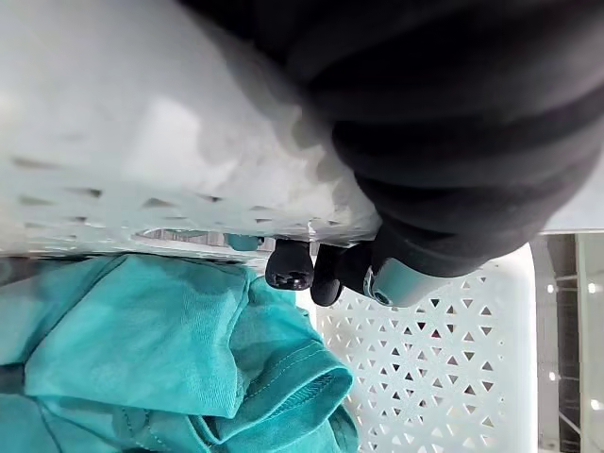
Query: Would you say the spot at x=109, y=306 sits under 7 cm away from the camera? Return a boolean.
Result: False
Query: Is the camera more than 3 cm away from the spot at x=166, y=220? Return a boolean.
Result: True
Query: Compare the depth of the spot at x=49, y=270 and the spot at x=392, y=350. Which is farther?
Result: The spot at x=392, y=350
